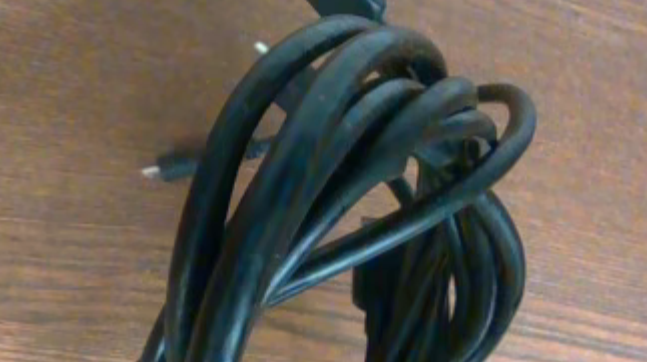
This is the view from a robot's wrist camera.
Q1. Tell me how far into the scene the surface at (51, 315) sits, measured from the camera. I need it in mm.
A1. 229 millimetres

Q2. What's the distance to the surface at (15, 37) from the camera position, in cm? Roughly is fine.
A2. 23 centimetres

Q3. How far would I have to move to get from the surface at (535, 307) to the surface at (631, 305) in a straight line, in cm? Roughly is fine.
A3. 6 centimetres

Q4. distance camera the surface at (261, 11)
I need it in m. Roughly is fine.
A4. 0.28 metres

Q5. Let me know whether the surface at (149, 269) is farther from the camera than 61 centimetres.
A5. no

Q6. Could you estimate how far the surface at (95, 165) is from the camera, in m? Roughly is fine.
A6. 0.24 metres

